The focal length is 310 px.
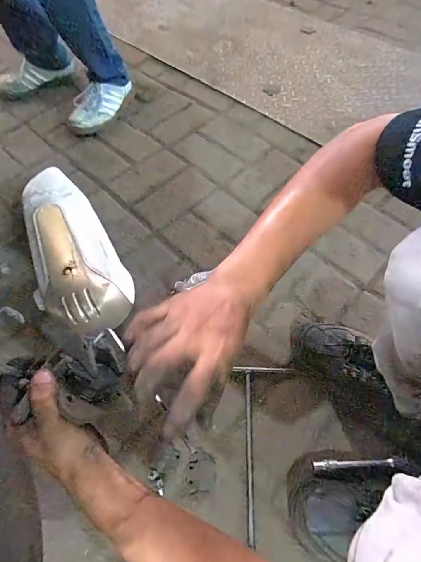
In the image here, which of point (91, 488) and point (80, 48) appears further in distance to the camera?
point (80, 48)

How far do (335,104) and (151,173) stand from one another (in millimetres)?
590

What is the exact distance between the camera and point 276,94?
3.189ft

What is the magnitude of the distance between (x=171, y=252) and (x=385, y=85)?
2.964 ft

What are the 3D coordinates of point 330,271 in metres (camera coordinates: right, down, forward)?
(0.255, -0.020, 0.667)

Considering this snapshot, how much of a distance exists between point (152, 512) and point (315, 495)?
0.303 m

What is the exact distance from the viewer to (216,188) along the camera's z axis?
81.5cm

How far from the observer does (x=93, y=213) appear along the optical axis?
30.35 inches

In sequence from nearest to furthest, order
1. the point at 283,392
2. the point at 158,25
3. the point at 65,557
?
the point at 65,557
the point at 283,392
the point at 158,25

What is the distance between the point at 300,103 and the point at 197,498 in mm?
1036

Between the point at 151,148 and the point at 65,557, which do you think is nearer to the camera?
the point at 65,557

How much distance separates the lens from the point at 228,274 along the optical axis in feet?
0.947

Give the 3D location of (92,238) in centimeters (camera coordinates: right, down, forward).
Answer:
(-25.7, -9.3, 68.8)

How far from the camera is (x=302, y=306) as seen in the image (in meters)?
0.645

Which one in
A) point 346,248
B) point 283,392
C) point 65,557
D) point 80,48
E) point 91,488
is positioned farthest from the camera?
point 80,48

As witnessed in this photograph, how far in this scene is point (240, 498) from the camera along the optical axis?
49.3 cm

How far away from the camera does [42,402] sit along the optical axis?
0.236 metres

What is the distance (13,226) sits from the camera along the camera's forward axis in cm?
76.6

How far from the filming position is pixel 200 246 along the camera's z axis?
0.729 m

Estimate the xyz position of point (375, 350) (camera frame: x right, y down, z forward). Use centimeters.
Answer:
(23.4, 9.9, 44.8)

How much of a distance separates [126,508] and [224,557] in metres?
0.086

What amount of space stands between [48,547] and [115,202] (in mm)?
687

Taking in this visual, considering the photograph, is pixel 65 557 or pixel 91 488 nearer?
pixel 91 488
